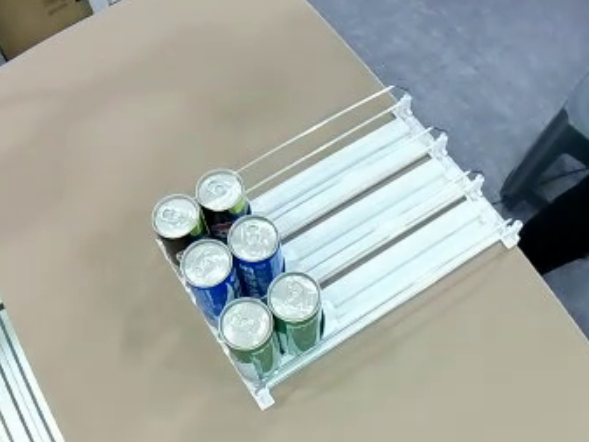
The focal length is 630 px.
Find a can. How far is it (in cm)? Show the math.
Location: (205, 264)
Opposite edges: (191, 289), (234, 268)
Apparent size = √((234 - 191)² + (289 - 268)²) = 48 px
Actual size ≈ 4.6 cm
Distance from the camera = focal length · actual size / apparent size = 630 · 4.6 / 48 = 60.4 cm
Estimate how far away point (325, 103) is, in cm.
84.0
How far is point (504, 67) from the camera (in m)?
1.948
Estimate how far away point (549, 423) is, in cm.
68.6
